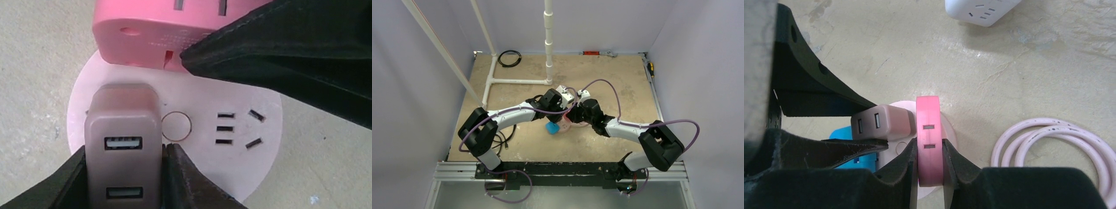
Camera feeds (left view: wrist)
Prompt: How far is it from the fingertips to the round socket at (224, 159)?
Response: 5.0 cm

Prompt: Is the dusty-pink USB plug at (124, 137) at a distance of less than 5 cm from the tips of the gripper fingers?
Response: yes

